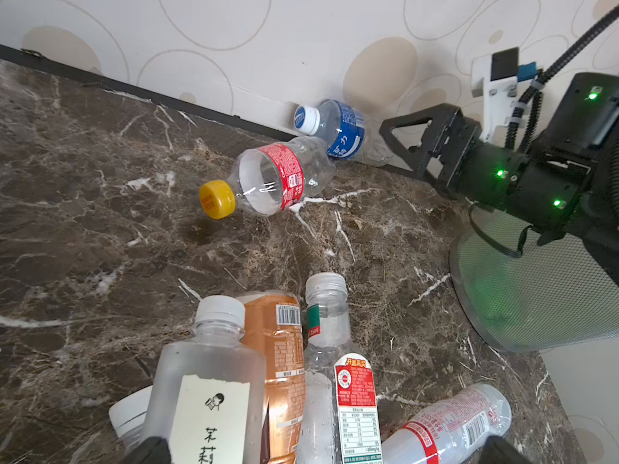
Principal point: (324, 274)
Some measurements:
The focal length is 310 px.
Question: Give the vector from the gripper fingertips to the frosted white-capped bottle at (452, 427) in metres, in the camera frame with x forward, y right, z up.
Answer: (0.215, 0.129, -0.088)

